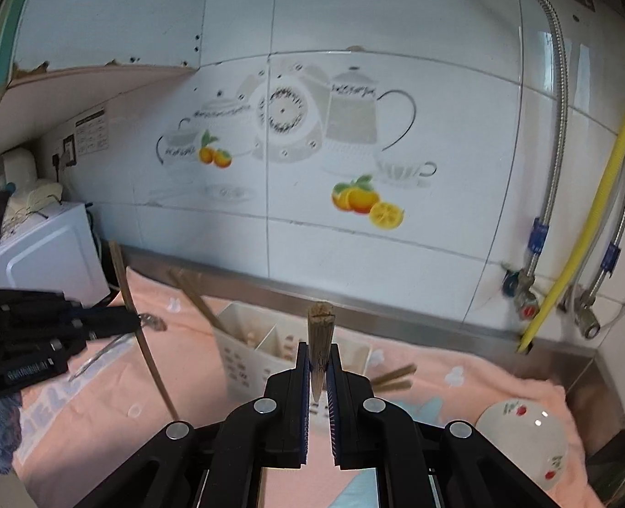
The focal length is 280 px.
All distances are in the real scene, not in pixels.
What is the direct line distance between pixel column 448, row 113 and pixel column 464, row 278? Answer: 227 millimetres
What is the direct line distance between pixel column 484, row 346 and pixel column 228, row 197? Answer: 470 millimetres
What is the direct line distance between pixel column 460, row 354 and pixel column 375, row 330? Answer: 144 millimetres
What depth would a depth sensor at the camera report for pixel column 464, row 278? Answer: 361 millimetres
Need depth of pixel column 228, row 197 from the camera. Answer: 432 millimetres
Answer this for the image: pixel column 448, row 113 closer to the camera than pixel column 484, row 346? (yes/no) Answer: yes
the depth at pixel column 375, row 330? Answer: 417 millimetres
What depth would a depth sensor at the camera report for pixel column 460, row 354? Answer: 376 millimetres
